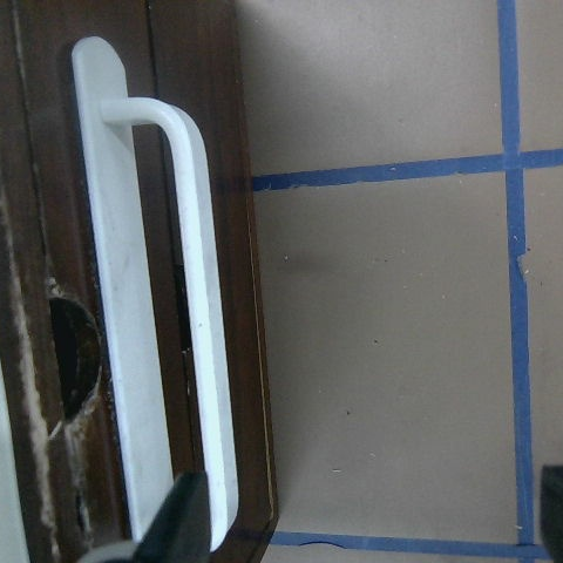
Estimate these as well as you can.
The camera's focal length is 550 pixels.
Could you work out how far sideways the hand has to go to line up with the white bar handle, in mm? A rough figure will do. 85 mm left, more or less.
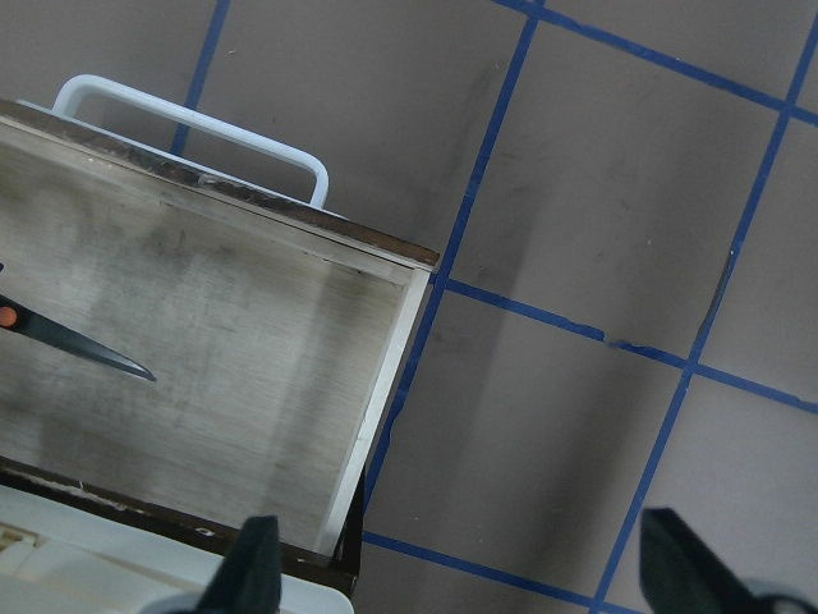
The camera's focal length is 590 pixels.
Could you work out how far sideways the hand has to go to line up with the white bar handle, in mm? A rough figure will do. 208 mm left, more or less.
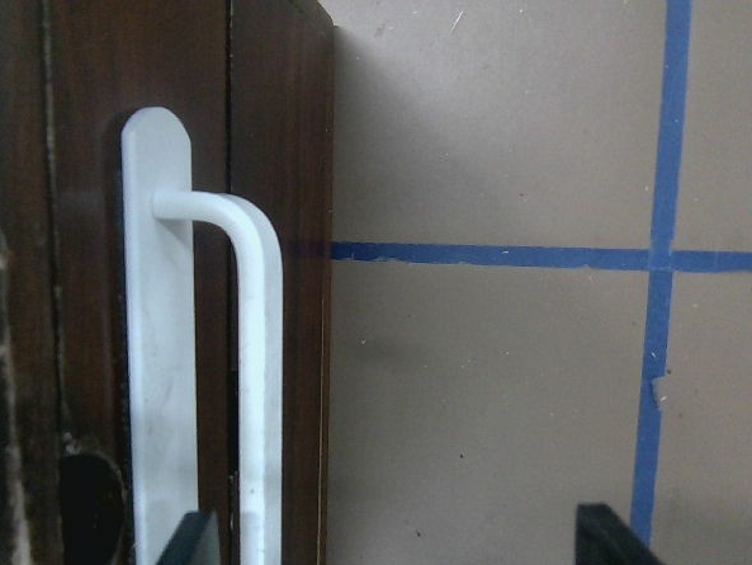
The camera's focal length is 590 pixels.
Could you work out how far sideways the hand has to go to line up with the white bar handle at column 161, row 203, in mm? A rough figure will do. 59 mm left, more or less.
